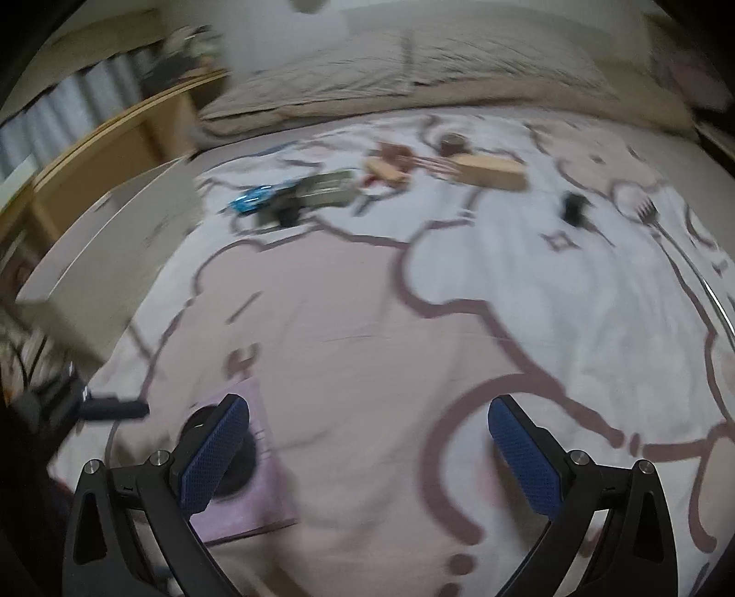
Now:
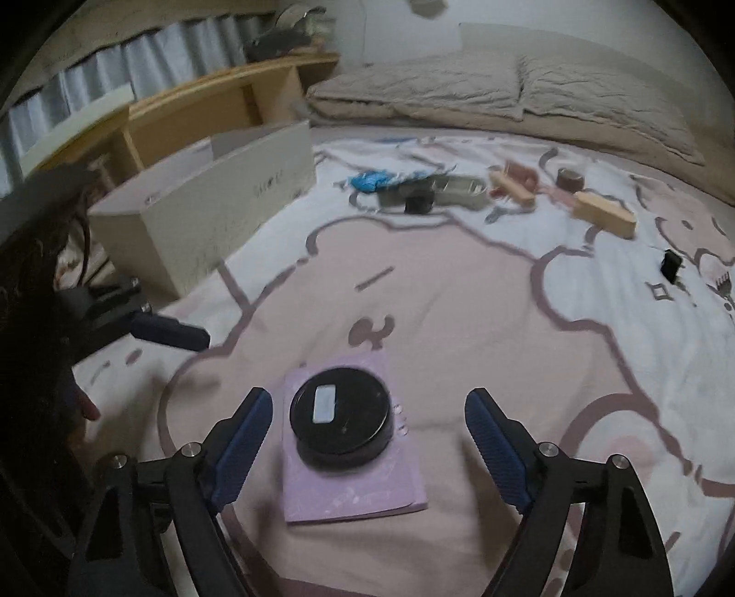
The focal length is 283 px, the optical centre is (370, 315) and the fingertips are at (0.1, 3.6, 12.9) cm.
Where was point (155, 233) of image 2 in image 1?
[67, 311]
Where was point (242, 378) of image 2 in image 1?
[154, 426]
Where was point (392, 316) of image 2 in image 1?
[259, 342]
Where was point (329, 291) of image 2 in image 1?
[208, 329]
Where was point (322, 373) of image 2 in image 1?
[199, 411]
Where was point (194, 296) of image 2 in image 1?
[113, 359]
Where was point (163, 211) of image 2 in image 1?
[68, 290]
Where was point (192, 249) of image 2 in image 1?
[102, 315]
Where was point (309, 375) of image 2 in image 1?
[191, 414]
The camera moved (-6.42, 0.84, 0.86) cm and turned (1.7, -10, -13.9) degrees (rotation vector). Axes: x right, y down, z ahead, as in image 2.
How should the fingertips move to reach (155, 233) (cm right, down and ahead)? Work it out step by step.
Same point in image 1: (67, 311)
Lens distortion: too large to triangulate
Depth by eye ~ 20.0 cm
Right of the camera ~ -20.2 cm
Down from the camera ~ -7.6 cm
Offset = (right, down, depth) - fingertips = (-20.2, -7.6, 20.0) - (0.1, 3.6, 12.9) = (-20.3, -11.2, 7.1) cm
Between the fingers? no
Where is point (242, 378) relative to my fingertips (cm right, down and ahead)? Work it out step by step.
Same point in image 1: (154, 426)
Lens distortion: too large to triangulate
Depth by eye ~ 17.1 cm
Right of the camera ~ -8.5 cm
Down from the camera ~ 4.2 cm
Offset = (right, down, depth) - fingertips = (-8.5, 4.2, 17.1) - (0.1, 3.6, 12.9) = (-8.6, 0.6, 4.2) cm
Between the fingers? no
